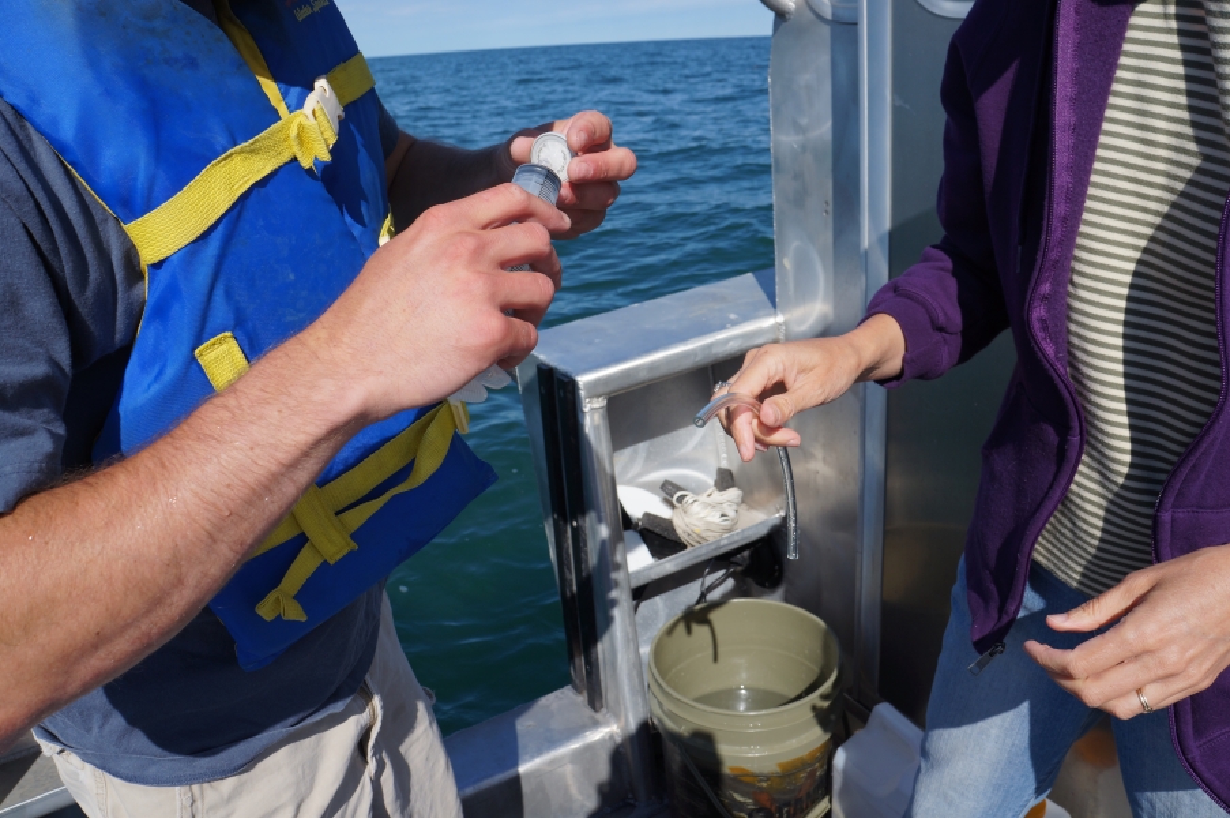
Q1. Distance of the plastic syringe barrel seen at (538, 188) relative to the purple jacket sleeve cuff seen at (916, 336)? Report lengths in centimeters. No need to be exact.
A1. about 32 cm

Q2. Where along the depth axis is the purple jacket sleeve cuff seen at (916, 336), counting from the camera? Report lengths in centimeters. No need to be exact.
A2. about 107 cm

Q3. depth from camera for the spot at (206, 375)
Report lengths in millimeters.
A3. about 893 mm

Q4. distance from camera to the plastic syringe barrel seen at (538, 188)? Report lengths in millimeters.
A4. about 953 mm

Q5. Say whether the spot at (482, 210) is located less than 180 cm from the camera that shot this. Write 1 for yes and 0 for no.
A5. 1

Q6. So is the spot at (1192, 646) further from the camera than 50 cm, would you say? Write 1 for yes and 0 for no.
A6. 1

